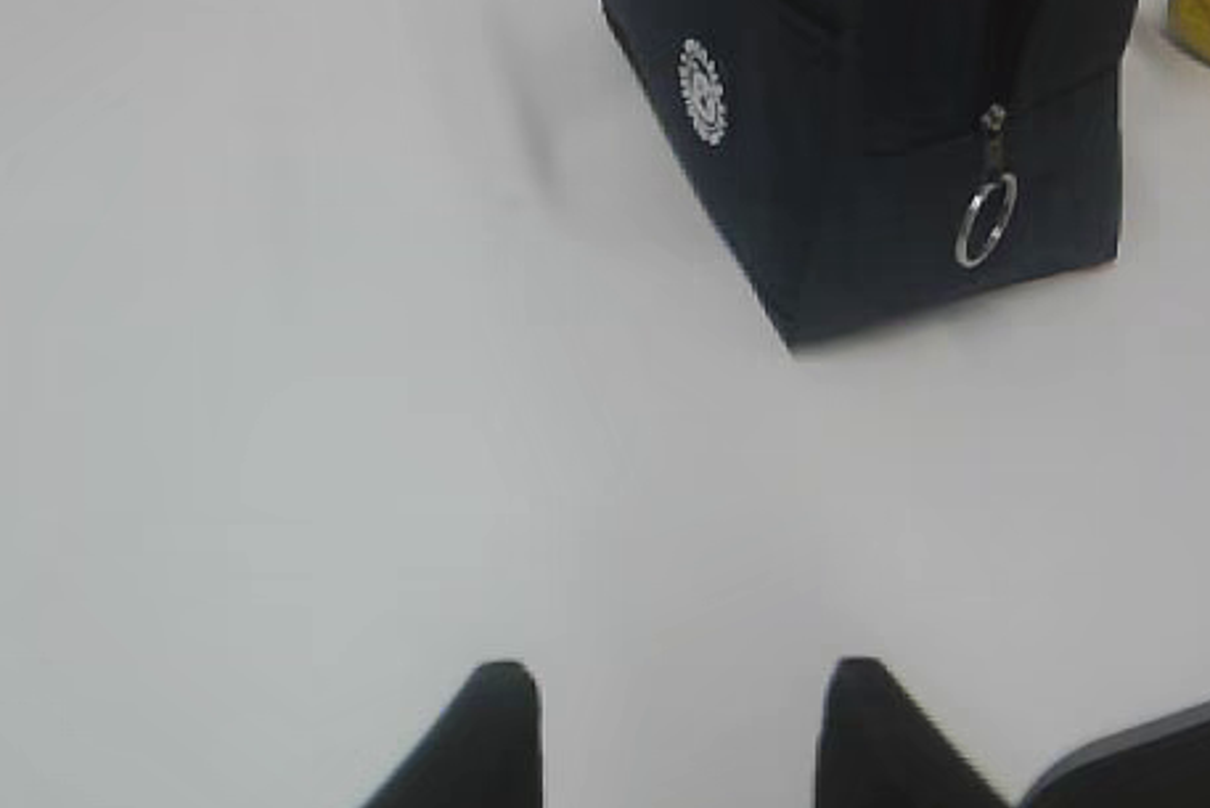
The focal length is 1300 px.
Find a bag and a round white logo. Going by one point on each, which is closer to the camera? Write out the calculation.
Bag: pixel (872, 14), depth ≈ 35.1 cm
Round white logo: pixel (700, 80), depth ≈ 43.9 cm
Comparison: 35.1 < 43.9
Closer: bag
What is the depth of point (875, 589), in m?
0.39
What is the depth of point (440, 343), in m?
0.47
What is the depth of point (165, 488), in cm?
43.6
